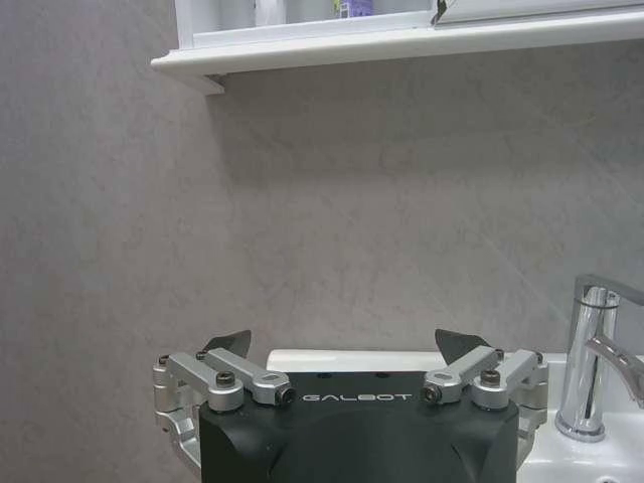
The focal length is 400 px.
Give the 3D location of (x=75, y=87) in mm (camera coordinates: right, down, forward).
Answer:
(-359, -231, 570)

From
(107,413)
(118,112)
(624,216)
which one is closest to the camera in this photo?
(624,216)

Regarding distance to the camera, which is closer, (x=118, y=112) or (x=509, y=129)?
(x=509, y=129)

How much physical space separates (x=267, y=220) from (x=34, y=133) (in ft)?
1.255

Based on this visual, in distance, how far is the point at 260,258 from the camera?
569mm

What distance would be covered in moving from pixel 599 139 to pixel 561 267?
163 millimetres

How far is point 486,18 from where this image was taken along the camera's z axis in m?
0.379

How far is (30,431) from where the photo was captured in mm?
689

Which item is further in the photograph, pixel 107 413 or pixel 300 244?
pixel 107 413

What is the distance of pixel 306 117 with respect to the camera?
1.726 feet

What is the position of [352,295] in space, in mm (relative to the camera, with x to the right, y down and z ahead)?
(41, 69, 558)

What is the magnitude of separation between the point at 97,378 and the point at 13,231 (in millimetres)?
271

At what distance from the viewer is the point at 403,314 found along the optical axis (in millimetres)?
552

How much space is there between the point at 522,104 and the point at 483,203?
0.129 metres

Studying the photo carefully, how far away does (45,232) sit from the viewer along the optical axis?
0.618 meters

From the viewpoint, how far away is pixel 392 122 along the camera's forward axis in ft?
1.677

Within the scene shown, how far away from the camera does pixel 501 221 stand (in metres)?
0.512

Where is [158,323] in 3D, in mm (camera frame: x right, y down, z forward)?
(-256, 120, 614)

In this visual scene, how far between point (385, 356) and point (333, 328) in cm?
8.3

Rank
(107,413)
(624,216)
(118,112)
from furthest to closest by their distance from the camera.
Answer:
(107,413) → (118,112) → (624,216)

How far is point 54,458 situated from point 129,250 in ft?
1.371

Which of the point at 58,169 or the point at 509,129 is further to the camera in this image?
the point at 58,169

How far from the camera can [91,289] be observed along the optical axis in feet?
2.041
